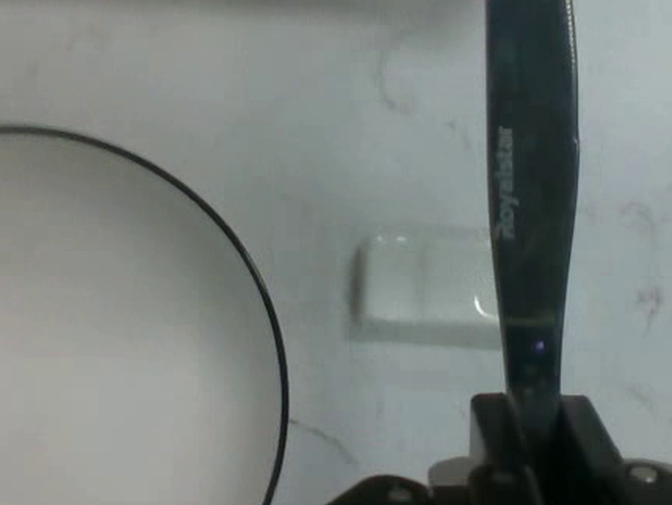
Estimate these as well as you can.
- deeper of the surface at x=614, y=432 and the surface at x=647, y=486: the surface at x=614, y=432
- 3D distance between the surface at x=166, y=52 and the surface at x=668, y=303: 0.197 meters
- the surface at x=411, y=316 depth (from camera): 0.313 meters
